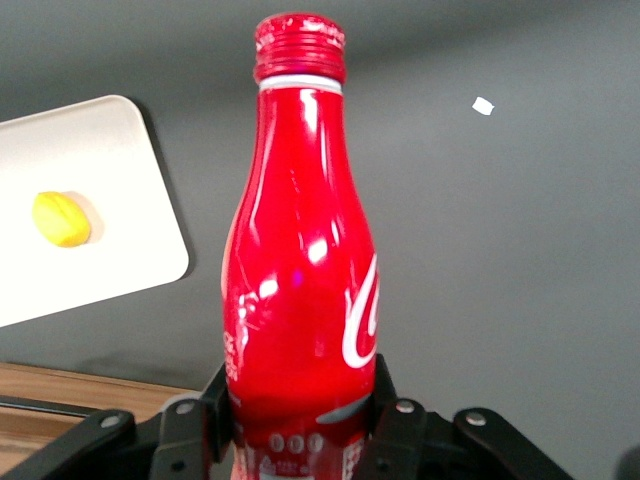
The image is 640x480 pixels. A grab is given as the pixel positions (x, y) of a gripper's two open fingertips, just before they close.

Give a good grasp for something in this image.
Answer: [[65, 188], [67, 248]]

